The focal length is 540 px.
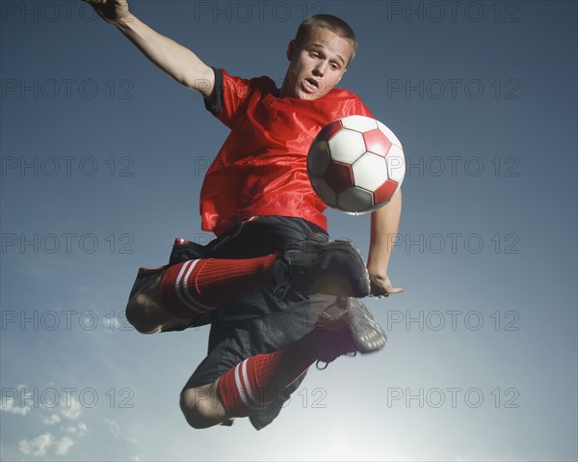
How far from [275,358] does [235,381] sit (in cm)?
30

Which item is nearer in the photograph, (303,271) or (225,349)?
(303,271)

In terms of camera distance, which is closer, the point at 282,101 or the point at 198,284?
the point at 198,284

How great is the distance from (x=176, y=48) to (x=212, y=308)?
1826 mm

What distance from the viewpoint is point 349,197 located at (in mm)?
3389

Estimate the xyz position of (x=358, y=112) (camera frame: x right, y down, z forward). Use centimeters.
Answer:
(51, -87, 396)

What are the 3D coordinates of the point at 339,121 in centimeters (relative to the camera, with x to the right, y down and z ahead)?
(33, -71, 348)

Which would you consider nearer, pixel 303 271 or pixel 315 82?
pixel 303 271

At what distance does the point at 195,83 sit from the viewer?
3863 millimetres

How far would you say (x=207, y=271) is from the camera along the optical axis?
328 centimetres

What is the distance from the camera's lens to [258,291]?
354 centimetres

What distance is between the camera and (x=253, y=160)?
3.64 meters

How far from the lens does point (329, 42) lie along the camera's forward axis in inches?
153

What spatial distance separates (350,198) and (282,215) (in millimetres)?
451

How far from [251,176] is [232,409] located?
60.7 inches

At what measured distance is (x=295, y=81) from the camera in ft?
12.8

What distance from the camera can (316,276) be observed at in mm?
2957

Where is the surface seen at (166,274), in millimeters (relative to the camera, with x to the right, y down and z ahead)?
(-792, 280, 3479)

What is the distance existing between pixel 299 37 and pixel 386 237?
1.67 meters

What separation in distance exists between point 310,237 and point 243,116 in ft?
4.01

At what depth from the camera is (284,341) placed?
143 inches
